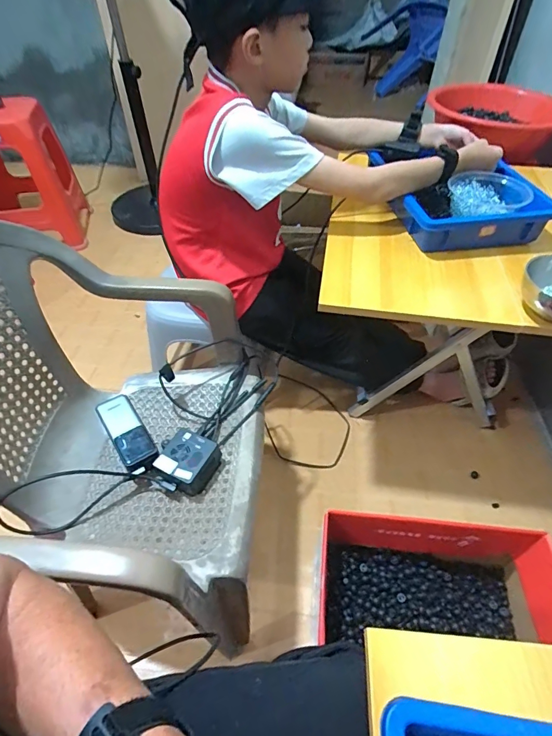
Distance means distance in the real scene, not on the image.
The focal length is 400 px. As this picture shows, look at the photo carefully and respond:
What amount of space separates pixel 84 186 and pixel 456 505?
2112 mm

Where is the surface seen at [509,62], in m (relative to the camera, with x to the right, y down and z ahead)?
(0.806, -1.054, 1.391)

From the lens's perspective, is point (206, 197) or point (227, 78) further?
point (206, 197)

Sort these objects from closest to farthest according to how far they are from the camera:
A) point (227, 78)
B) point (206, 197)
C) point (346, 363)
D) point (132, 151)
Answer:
1. point (227, 78)
2. point (206, 197)
3. point (346, 363)
4. point (132, 151)

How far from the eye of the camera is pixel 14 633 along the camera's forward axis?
263mm

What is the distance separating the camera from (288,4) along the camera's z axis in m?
0.572

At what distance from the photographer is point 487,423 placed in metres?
1.080

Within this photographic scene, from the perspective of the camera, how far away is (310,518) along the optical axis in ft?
2.967

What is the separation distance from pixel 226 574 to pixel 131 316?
3.448 feet

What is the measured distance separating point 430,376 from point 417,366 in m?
0.172

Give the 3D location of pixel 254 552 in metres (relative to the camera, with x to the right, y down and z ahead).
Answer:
(-0.044, 0.390, 0.851)

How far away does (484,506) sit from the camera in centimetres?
92.3

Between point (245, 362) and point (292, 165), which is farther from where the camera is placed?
point (245, 362)

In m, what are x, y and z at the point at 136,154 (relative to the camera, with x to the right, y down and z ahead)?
(-0.767, -1.173, 2.216)

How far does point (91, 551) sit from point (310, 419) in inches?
30.12

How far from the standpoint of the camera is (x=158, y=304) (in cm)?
85.7

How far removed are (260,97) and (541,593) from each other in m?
0.949

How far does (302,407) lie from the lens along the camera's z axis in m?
1.133

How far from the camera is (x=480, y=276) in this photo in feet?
2.217

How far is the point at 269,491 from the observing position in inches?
36.93

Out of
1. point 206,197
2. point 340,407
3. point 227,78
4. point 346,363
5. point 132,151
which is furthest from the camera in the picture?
point 132,151

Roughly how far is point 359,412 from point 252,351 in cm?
40.9
